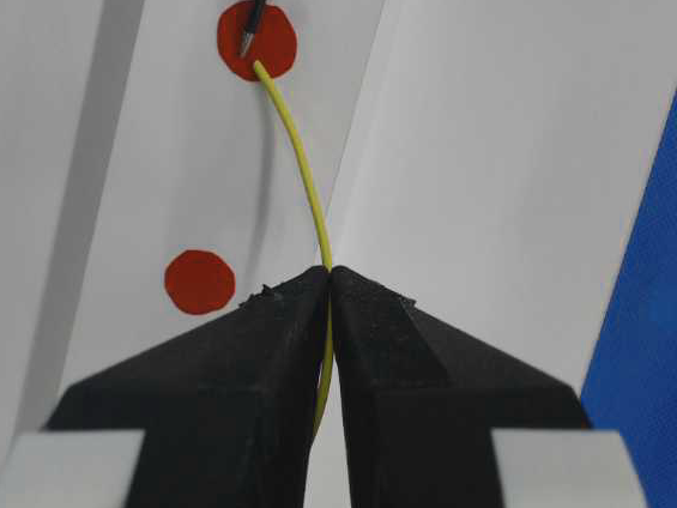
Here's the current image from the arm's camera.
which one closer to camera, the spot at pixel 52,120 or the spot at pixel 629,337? The spot at pixel 52,120.
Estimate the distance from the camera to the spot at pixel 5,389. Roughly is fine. Approx. 20 cm.
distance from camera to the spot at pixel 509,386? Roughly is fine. Approx. 8 cm.
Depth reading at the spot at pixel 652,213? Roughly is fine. Approx. 22 cm.
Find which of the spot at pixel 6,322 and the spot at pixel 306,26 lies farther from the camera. The spot at pixel 6,322.
